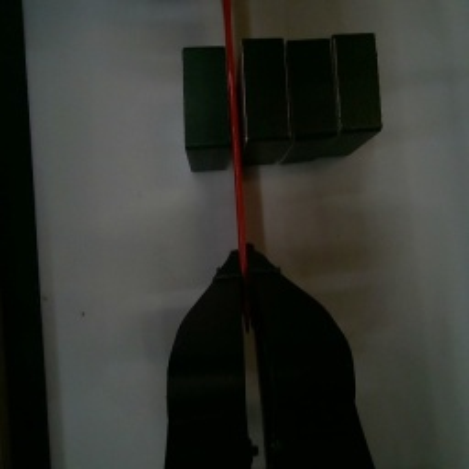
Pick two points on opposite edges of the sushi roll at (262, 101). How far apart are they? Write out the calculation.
Physical span ≈ 1.8 cm
Opposite edges: (243, 102), (287, 100)
Span in the image = sqrt((287 - 243)^2 + (102 - 100)^2) = 44 px
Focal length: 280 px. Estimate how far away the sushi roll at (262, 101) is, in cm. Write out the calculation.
Distance from the camera = focal length * physical span / span in the image = 280 * 1.8 / 44 = 11.5 cm
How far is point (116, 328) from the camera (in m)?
0.143
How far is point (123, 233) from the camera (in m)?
0.143
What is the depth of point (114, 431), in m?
0.142
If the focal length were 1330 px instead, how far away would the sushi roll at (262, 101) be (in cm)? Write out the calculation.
Distance from the camera = focal length * physical span / span in the image = 1330 * 1.8 / 44 = 54.4 cm
